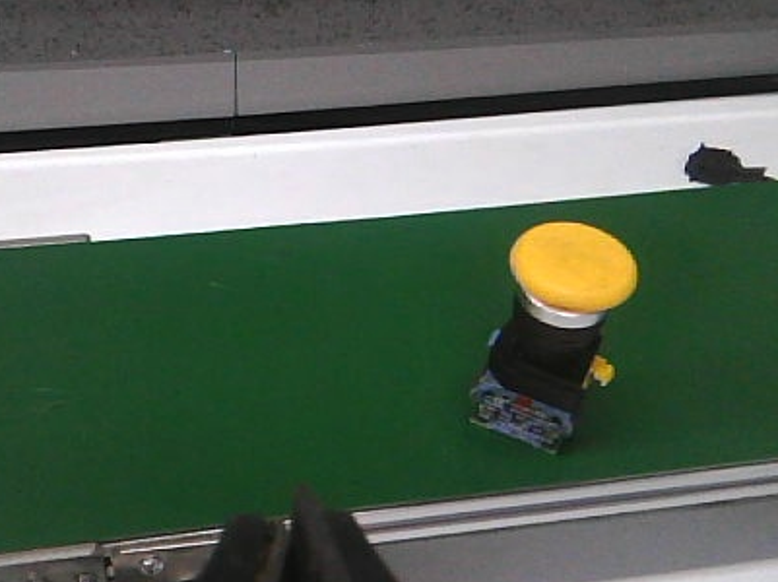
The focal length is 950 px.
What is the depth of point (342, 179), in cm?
55.1
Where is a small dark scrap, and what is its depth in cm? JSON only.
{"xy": [714, 165], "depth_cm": 54.8}
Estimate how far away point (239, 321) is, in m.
0.38
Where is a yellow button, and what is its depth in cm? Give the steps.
Pixel: (571, 264)
Endpoints: (511, 266), (635, 266)
Span in pixels = 635 − 511 = 124 px
Actual span ≈ 3.7 cm
Depth = focal length × actual span / span in pixels = 950 × 3.7 / 124 = 28.3 cm
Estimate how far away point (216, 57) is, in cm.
54.1
